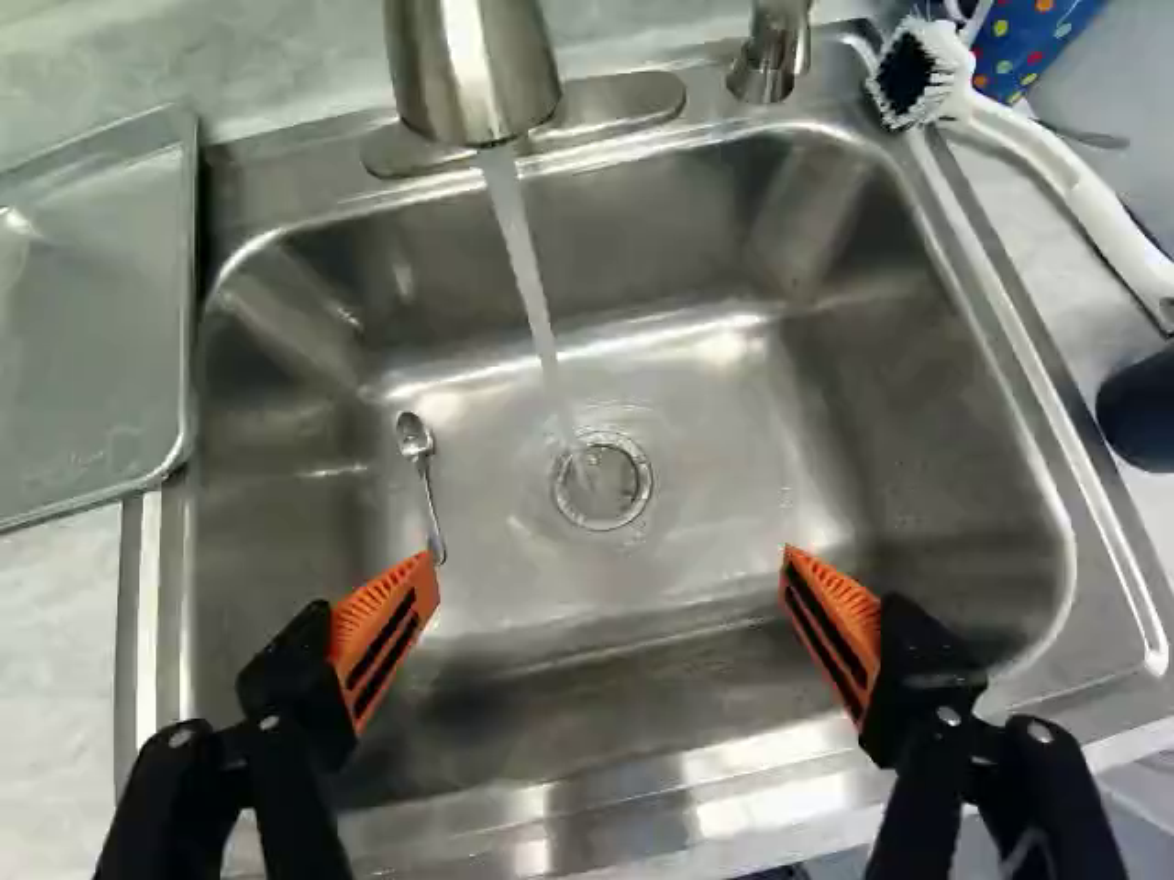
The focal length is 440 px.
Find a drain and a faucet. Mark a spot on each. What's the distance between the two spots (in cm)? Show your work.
Drain: at (606, 495), depth ≈ 49.4 cm
Faucet: at (474, 74), depth ≈ 12.2 cm
Gap across the image ≈ 15.7 cm
Depth gap = 49.4 − 12.2 = 37.2 cm
Total distance = √(gap across the image² + depth gap²) = √(15.7² + 37.2²) = 40.4 cm
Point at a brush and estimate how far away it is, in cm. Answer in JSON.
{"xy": [919, 83], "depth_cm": 29.9}
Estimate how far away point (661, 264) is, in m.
0.443
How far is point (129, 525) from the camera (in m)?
0.283
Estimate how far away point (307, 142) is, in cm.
35.7
